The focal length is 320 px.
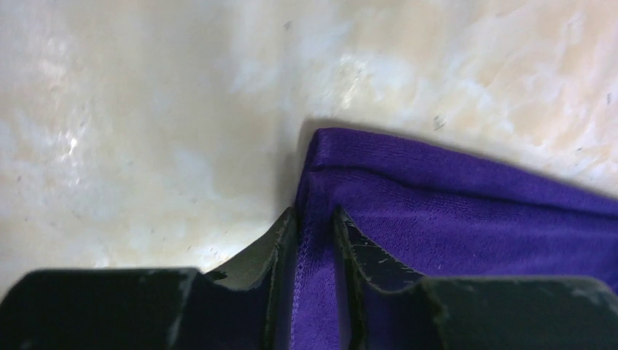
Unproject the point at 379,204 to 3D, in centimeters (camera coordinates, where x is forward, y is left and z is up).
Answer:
(15.5, -3.2, -1.5)

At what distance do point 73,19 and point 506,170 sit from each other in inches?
7.88

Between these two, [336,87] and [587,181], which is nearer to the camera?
[336,87]

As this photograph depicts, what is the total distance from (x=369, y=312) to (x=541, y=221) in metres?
0.179

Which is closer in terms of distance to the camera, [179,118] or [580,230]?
[179,118]

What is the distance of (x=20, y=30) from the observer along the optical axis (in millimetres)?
96

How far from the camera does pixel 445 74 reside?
0.138 meters

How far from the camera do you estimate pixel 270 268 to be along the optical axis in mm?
80

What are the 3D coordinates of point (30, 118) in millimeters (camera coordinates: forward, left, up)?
(108, 98, 20)

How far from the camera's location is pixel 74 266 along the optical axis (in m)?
0.138

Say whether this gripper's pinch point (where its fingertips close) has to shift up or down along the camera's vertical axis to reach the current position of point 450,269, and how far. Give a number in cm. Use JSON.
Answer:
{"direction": "down", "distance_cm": 3.7}

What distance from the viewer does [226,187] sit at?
138 millimetres

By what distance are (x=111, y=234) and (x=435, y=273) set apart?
0.561 ft

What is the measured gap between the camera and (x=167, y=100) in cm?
11.6

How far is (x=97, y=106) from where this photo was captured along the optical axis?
11.1 centimetres

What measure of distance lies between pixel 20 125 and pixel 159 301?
118 mm

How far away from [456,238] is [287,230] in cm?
11.2

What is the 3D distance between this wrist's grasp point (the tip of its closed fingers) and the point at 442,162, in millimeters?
69

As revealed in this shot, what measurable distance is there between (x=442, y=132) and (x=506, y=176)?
0.053m

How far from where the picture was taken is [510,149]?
16.8cm

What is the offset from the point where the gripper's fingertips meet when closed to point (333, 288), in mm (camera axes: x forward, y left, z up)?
(22, -10, -43)

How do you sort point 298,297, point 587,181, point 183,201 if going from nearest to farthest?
point 183,201 < point 298,297 < point 587,181

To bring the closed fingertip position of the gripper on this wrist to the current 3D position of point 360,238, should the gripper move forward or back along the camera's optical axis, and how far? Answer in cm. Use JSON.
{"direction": "back", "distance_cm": 4.4}

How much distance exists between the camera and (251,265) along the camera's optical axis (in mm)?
81

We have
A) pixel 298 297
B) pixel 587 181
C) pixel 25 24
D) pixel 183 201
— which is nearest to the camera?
pixel 25 24

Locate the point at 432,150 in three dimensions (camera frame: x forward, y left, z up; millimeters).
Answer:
(153, -58, 12)

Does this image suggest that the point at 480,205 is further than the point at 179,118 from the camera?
Yes
